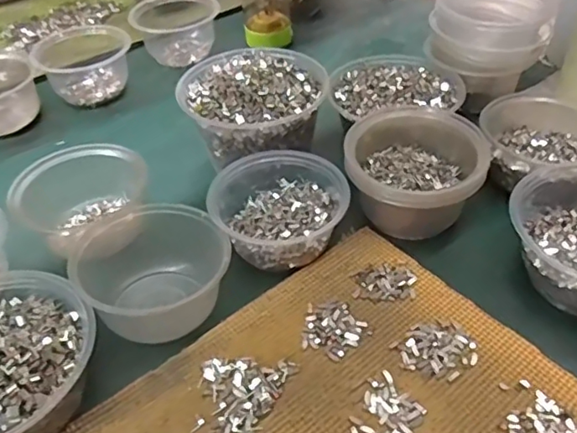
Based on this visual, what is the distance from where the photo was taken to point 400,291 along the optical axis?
43.4cm

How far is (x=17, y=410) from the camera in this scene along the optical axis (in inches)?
13.15

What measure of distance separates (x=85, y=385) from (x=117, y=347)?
33 mm

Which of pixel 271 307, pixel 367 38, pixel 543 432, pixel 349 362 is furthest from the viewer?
pixel 367 38

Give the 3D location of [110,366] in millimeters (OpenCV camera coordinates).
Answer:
(-128, 107, 402)

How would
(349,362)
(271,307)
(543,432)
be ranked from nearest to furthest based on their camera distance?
(543,432) → (349,362) → (271,307)

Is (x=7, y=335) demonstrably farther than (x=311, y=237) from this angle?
No

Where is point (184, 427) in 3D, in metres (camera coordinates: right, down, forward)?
(-0.068, 0.138, 0.367)

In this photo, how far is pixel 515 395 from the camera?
36.6cm

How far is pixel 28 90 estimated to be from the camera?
68.5 cm

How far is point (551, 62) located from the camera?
691 mm

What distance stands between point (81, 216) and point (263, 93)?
20.4 cm

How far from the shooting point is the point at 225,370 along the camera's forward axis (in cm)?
39.2

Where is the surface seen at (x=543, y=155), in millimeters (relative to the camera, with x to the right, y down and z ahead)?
(238, -57, 525)

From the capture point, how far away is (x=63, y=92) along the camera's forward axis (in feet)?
2.257

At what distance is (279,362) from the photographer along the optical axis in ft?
1.298

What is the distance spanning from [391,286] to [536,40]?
0.320 meters

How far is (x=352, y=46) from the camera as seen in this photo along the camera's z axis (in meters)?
0.756

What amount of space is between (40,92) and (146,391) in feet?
1.478

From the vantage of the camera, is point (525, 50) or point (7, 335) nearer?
point (7, 335)

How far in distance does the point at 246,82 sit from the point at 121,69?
0.249 m

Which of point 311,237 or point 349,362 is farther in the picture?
point 311,237
